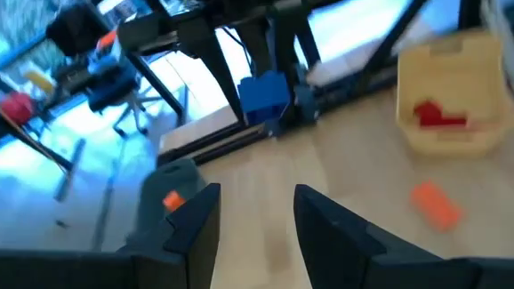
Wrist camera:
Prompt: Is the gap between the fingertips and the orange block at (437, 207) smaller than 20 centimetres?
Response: No.

